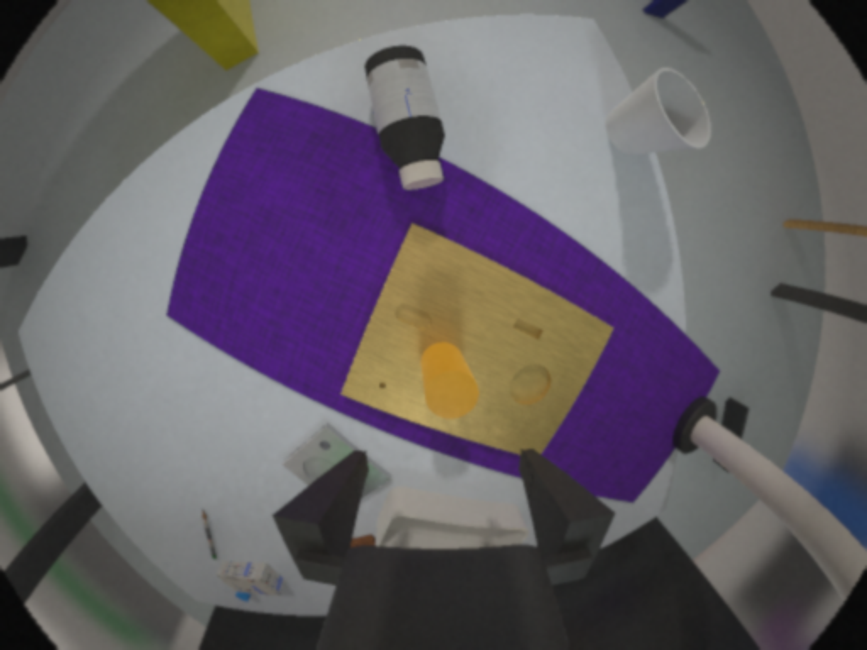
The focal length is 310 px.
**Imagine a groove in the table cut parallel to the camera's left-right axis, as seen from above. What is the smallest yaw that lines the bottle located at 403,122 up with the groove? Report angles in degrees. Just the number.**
78

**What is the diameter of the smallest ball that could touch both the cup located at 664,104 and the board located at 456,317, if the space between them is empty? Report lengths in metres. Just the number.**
0.167

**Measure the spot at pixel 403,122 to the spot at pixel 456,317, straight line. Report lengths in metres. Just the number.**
0.156

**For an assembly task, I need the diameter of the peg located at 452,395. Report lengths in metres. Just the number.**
0.036

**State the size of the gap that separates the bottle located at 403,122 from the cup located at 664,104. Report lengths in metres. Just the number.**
0.167

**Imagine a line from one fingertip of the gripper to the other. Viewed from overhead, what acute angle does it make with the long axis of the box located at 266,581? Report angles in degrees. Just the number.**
17

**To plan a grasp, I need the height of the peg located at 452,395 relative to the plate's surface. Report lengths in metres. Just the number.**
0.063

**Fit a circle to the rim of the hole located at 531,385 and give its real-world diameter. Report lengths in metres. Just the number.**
0.042

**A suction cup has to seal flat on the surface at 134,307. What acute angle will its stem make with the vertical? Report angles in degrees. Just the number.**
0

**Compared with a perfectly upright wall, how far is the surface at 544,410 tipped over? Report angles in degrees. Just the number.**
89

